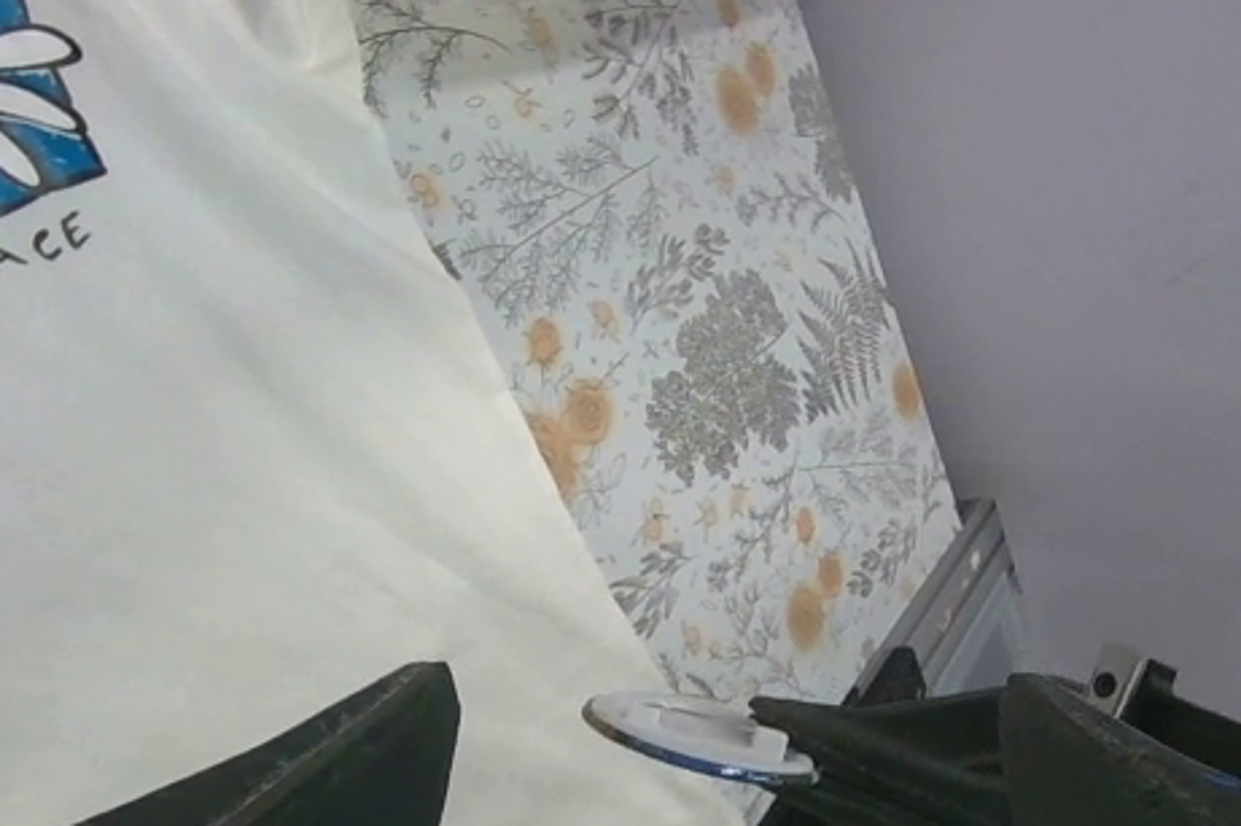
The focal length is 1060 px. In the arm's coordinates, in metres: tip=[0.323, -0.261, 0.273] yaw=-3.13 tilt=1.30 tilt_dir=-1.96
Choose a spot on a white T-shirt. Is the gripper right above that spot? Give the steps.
White T-shirt: pixel (214, 528)
Going straight down, the gripper lands at: (5, 732)
Error right in the image ≈ 0.051 m
Error up in the image ≈ 0.068 m
Image right, in the arm's axes = (cos(yaw), sin(yaw)) = (cos(-3.13), sin(-3.13)) = (-1.000, -0.012)
Image up, in the arm's axes = (-sin(yaw), cos(yaw)) = (0.012, -1.000)
Move = error right × image right + error up × image up = 0.051 × (-1.000, -0.012) + 0.068 × (0.012, -1.000) = (-0.050, -0.069) m
Goal = tip + move = (0.323, -0.261) + (-0.050, -0.069) = (0.273, -0.330) m
Length of the move = √((-0.050)² + (-0.069)²) = 0.085 m
Lined up (within 0.02 m)? 0.085 ≥ 0.02, so no
